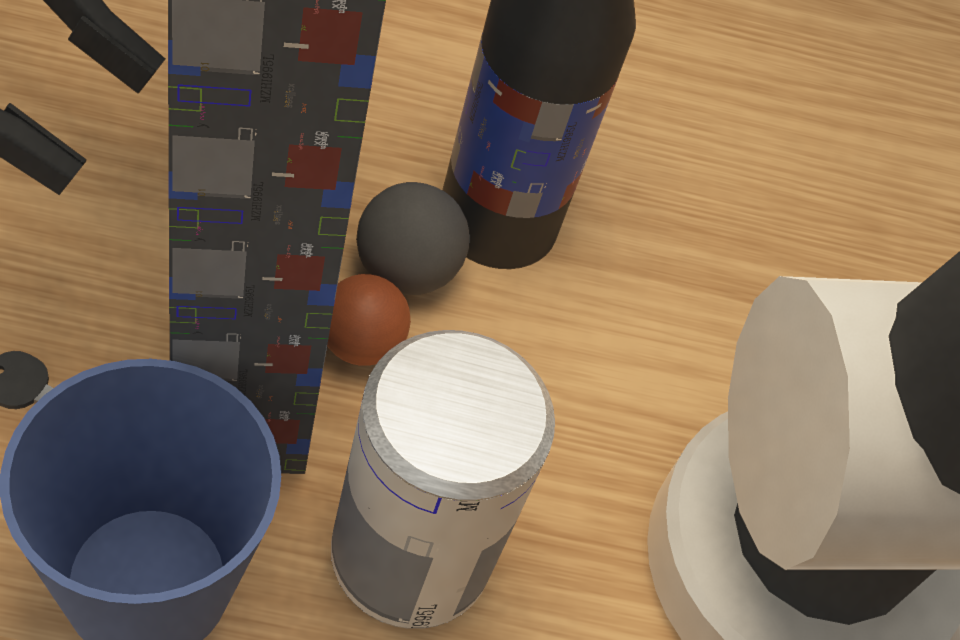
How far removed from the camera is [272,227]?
425mm

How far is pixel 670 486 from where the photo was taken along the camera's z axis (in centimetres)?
55.8

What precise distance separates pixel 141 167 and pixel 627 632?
30.9 centimetres

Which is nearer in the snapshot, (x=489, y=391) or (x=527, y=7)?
(x=489, y=391)

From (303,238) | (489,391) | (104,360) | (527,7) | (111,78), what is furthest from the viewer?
(111,78)

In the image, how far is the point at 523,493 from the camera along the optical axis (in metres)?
0.46

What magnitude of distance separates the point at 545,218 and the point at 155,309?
0.18 meters

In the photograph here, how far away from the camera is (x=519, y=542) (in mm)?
566

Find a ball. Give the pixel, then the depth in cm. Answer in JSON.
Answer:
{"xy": [367, 319], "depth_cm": 57.0}

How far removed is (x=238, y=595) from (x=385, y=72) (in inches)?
11.63

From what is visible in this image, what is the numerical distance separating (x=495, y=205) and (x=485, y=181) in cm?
1.4

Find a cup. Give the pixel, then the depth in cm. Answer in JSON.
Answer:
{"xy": [141, 497], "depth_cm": 53.2}

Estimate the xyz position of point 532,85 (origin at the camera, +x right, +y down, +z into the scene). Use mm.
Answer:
(21, -94, 545)

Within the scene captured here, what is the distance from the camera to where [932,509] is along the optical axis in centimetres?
43.3

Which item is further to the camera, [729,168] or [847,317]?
[729,168]

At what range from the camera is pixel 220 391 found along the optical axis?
47.8cm

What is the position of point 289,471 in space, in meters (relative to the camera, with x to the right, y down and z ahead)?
(-0.079, 0.063, 0.562)

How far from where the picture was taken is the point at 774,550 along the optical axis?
1.550 ft

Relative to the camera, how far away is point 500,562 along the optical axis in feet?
1.84
